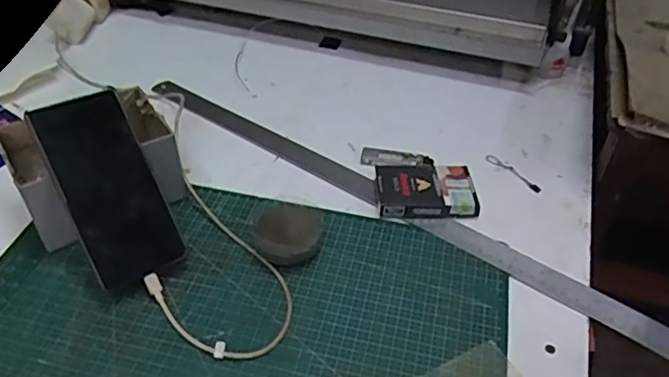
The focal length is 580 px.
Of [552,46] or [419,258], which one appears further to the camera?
[552,46]

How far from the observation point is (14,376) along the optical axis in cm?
43.8

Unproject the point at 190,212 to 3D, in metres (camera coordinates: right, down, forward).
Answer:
(-0.144, 0.024, 0.575)

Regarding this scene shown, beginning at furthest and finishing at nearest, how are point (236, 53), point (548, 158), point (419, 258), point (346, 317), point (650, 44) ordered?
point (236, 53) → point (650, 44) → point (548, 158) → point (419, 258) → point (346, 317)

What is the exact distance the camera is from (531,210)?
0.587 metres

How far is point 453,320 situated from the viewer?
1.584 feet

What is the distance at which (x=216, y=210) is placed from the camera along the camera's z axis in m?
0.579

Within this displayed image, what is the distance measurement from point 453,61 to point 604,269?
527mm

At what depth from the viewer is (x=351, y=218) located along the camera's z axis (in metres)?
0.574

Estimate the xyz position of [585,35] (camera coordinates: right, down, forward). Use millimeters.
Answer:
(354, -215, 809)

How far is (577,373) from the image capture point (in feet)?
1.482

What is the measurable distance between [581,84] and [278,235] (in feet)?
1.686

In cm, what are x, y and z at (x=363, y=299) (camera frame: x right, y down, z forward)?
(2.5, 9.6, 49.9)

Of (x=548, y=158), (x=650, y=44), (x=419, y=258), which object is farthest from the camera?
(x=650, y=44)

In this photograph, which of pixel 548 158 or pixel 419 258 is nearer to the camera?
pixel 419 258

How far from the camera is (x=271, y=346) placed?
45.9cm

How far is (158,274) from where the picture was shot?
50.0 cm

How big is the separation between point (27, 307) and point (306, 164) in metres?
0.300

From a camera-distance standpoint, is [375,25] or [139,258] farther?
[375,25]

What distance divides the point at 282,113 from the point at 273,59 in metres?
0.141

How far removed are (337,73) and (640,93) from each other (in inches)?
15.22

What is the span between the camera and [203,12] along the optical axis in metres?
0.888

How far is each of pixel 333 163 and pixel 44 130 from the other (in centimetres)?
28.8
